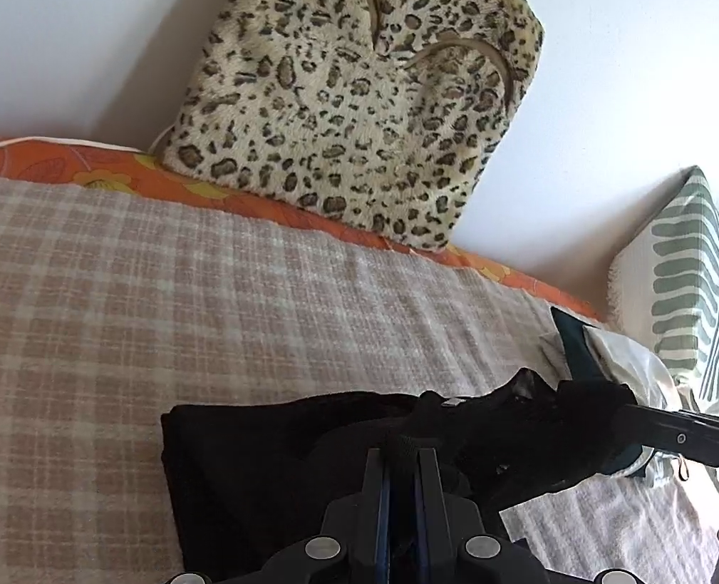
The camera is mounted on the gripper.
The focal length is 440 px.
Estimate depth: point 495,140. Measure in centimetres. Roughly is fine.
=> It's about 50 cm away.
Which is the closer of the two, point 597,341 or the striped pillow? Write "missing" for anything that's not in the picture.
=> Point 597,341 is in front.
Which one is more distant from the lens: point 211,269 or point 541,188?
=> The farther one is point 541,188.
